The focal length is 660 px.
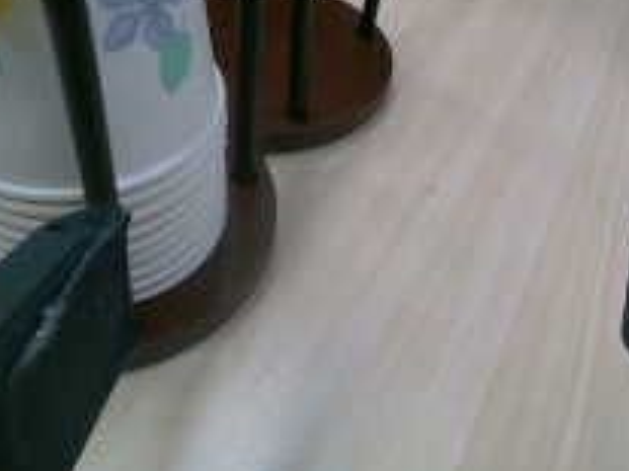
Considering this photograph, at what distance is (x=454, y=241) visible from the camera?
0.221 meters

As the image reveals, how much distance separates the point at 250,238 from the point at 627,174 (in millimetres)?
150

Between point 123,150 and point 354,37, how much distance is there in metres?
0.160

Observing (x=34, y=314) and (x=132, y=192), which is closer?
(x=34, y=314)

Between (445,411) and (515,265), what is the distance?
0.060 metres

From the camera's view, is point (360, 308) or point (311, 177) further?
point (311, 177)

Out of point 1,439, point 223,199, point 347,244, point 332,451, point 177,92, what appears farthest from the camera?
point 347,244

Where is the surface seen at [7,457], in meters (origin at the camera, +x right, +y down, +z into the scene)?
(-0.030, 0.022, 0.066)

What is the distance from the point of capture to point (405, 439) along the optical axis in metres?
0.175

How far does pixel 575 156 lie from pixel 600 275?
0.194ft

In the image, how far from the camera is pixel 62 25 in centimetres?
9.8

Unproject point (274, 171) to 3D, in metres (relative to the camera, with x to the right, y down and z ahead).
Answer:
(-0.014, -0.023, 0.235)

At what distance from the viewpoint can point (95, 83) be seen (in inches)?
4.33

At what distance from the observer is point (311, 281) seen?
20.5 centimetres

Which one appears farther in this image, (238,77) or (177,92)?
(238,77)

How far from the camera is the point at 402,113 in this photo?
0.263m

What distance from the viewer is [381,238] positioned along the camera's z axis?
0.718 feet

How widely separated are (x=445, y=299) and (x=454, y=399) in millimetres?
34

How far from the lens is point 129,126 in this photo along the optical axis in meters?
0.139

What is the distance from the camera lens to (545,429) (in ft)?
0.590

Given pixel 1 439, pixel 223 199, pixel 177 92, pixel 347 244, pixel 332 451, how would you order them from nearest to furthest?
pixel 1 439
pixel 177 92
pixel 332 451
pixel 223 199
pixel 347 244

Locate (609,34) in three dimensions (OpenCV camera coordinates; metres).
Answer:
(0.145, -0.098, 0.317)

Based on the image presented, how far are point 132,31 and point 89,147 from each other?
26 millimetres
